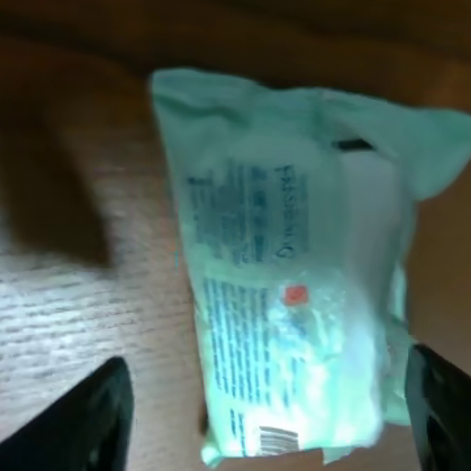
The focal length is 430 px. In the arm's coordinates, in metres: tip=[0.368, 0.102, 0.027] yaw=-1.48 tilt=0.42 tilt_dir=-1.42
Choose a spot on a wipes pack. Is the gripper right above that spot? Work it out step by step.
Wipes pack: pixel (306, 165)
Spot straight below the gripper: (224, 335)
Error right in the picture ~ 0.020 m
Error up in the picture ~ 0.045 m
Picture right, in the arm's axes = (cos(yaw), sin(yaw)) = (cos(-1.48), sin(-1.48)) = (0.091, -0.996)
Picture up, in the arm's axes = (-sin(yaw), cos(yaw)) = (0.996, 0.091)
Move = error right * picture right + error up * picture up = 0.020 * (0.091, -0.996) + 0.045 * (0.996, 0.091) = (0.047, -0.016) m
Target = tip + move = (0.368, 0.102) + (0.047, -0.016) = (0.415, 0.086) m
Length of the move = sqrt(0.047**2 + (-0.016)**2) = 0.050 m
Lined up (within 0.02 m)? 0.050 >= 0.02, so no
